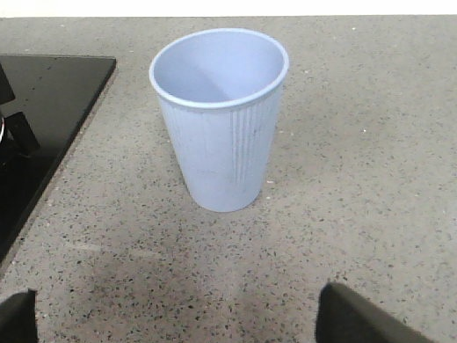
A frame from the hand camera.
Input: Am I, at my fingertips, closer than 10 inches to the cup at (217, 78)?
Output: Yep
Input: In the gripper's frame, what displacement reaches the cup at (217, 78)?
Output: Right by 1.1 inches / up by 1.8 inches / forward by 8.3 inches
